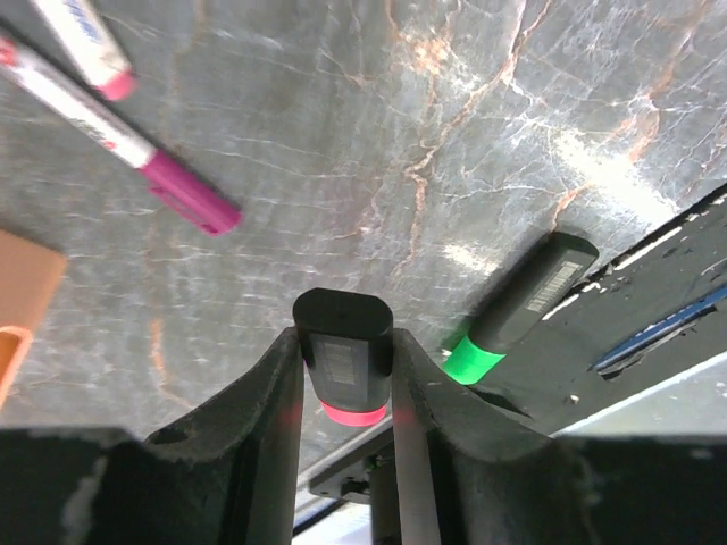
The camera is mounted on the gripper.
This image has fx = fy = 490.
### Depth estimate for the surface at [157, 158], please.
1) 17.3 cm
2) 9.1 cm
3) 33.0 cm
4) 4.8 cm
1)

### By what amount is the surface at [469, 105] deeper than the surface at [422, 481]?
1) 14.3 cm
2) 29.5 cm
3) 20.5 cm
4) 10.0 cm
4)

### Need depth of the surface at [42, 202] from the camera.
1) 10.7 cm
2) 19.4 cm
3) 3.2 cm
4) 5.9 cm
2)

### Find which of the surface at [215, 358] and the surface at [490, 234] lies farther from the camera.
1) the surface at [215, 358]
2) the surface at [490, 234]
1)

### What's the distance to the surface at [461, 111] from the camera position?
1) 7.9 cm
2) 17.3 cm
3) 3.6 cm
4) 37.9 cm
2)

